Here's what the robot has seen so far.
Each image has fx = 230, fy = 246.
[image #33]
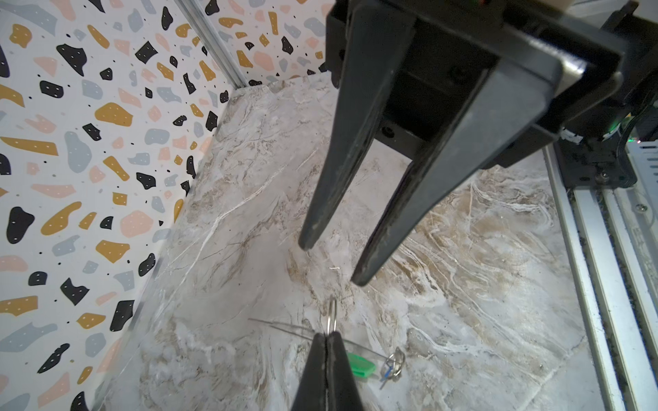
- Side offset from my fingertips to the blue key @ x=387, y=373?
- 8.5 cm to the right.
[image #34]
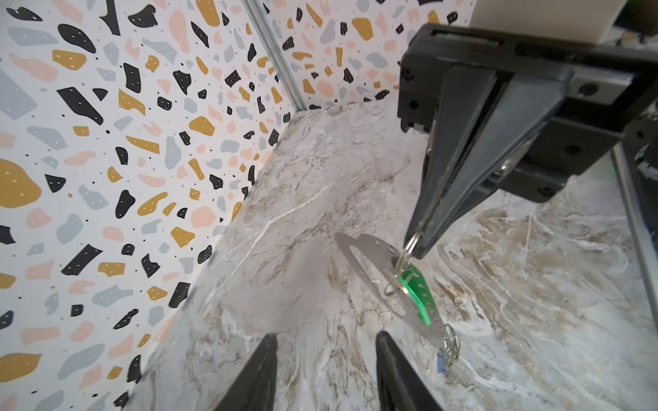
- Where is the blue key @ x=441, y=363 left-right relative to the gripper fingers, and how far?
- 15.1 cm to the right.
